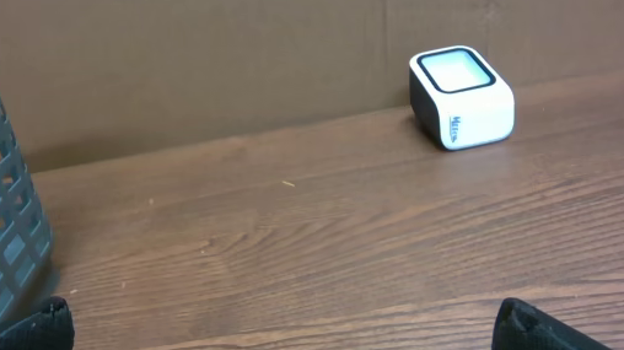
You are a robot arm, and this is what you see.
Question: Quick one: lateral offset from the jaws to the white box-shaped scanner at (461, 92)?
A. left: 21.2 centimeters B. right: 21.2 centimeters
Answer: B.

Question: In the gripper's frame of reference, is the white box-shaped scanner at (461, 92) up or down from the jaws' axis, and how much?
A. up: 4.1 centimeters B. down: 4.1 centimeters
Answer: B.

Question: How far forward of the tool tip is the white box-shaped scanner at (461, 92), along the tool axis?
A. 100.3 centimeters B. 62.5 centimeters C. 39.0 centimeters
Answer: C.

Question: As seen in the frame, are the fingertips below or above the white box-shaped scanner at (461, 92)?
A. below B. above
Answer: A.

